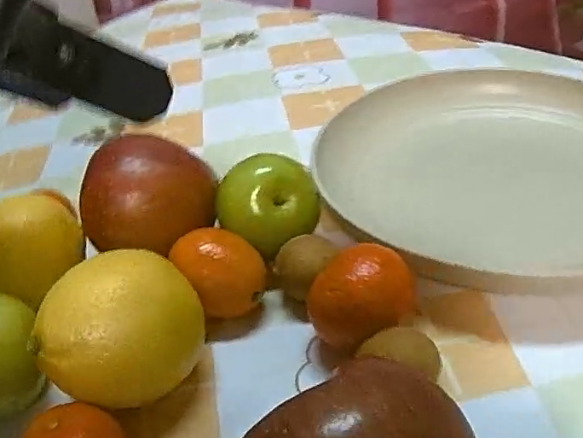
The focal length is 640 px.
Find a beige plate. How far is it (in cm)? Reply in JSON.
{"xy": [502, 178], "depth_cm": 31.4}
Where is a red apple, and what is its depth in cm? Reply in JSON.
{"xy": [147, 190], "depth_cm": 25.0}
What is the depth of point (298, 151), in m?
0.36
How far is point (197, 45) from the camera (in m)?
0.52
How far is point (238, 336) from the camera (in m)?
0.25
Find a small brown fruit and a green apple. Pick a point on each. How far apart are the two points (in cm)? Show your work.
Small brown fruit: at (303, 256), depth: about 25.0 cm
Green apple: at (265, 198), depth: about 25.9 cm
Offset across the image: about 3.0 cm
Depth offset = 25.9 - 25.0 = 0.9 cm
Distance = sqrt(offset across the image^2 + depth offset^2) = sqrt(3.0^2 + 0.9^2) = 3.1 cm
